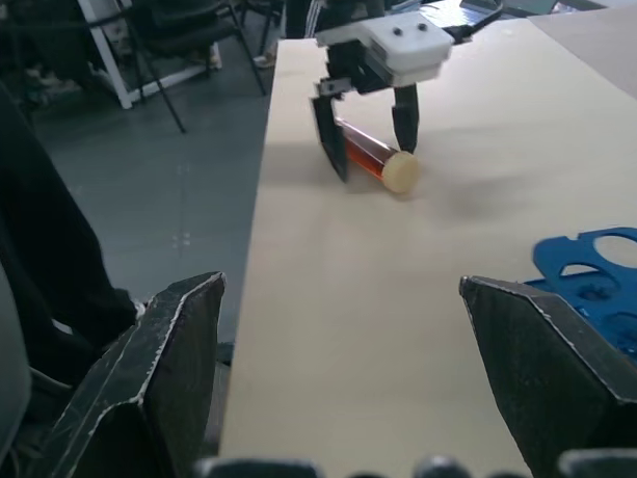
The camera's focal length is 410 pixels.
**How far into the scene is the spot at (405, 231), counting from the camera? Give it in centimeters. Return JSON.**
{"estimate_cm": 30.1}

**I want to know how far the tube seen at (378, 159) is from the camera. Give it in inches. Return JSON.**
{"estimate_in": 13.2}

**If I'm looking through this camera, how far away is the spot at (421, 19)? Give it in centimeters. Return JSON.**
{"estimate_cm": 27.0}

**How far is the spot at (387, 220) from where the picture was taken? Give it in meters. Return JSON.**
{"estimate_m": 0.311}

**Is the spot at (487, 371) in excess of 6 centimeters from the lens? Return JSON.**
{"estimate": true}

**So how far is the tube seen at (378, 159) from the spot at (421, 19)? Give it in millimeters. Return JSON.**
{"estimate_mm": 105}

